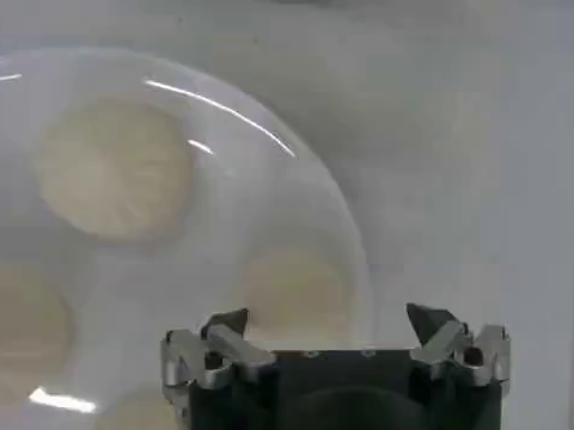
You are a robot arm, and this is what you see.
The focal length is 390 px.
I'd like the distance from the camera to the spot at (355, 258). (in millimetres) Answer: 272 mm
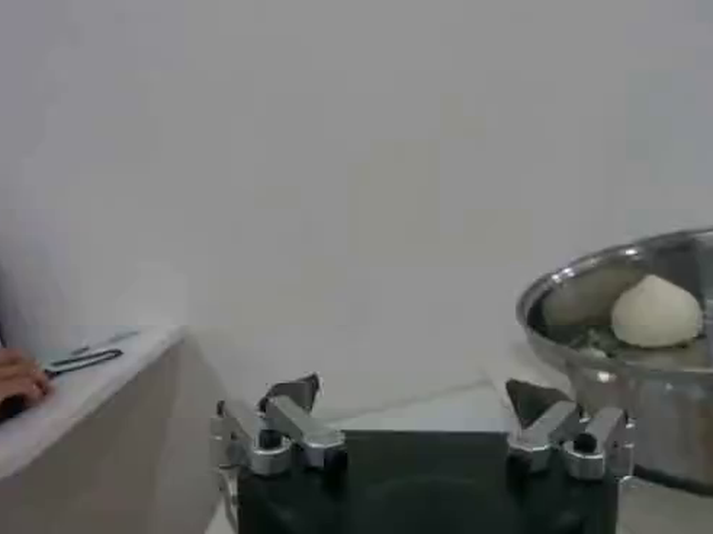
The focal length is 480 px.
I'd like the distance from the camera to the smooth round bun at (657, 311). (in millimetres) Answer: 393 mm
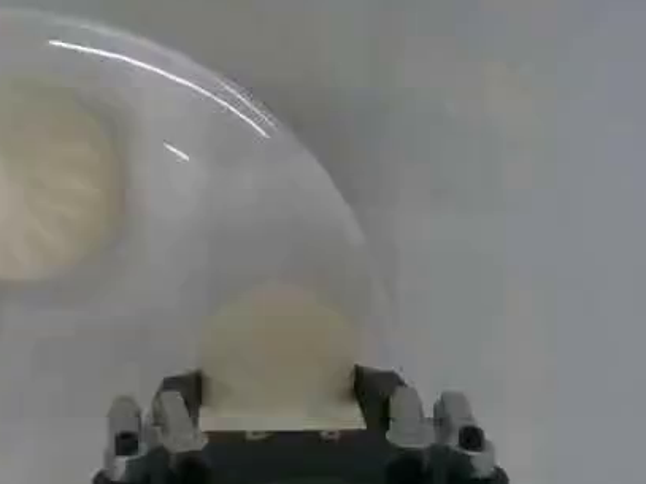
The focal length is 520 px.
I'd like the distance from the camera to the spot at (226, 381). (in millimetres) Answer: 185 mm
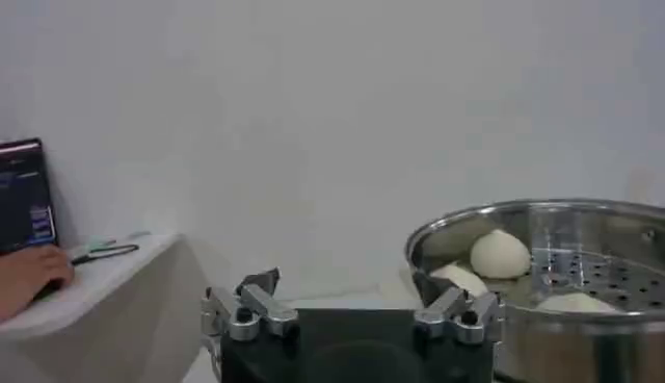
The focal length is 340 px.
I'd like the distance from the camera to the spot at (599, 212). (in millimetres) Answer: 434 mm
